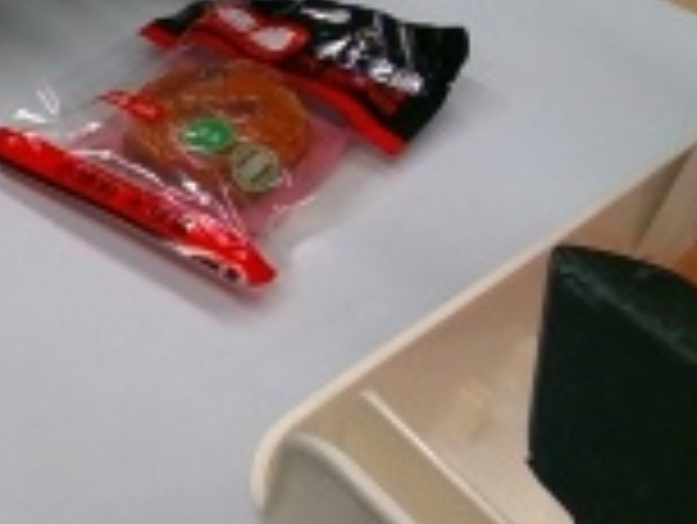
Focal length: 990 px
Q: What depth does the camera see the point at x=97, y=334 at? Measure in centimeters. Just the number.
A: 28.4
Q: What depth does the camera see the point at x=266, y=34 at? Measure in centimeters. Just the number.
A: 39.5
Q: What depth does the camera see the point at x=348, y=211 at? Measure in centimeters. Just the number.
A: 33.9
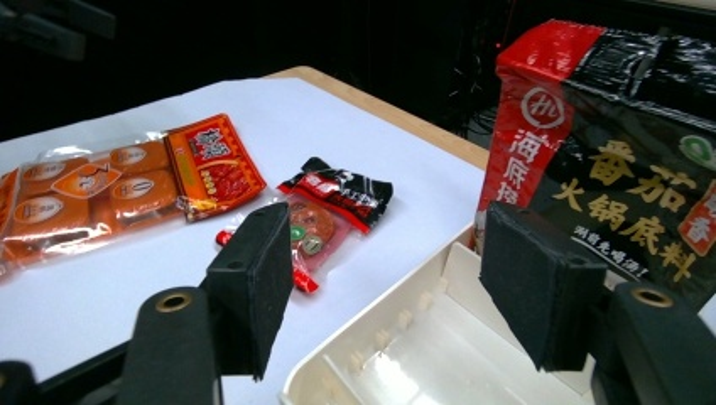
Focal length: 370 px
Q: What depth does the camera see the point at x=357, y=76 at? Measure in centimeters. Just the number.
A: 163.1
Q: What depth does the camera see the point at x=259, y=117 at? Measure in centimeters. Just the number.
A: 53.7
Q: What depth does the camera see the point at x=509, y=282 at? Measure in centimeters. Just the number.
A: 8.8
